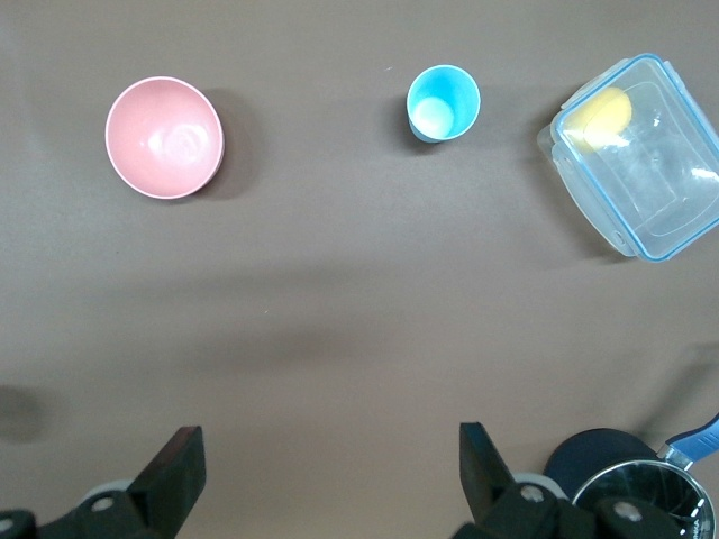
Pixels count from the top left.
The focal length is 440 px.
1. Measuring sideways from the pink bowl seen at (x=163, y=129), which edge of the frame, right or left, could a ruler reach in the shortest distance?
Left.
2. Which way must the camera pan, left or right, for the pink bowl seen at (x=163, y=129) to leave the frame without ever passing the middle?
Right.
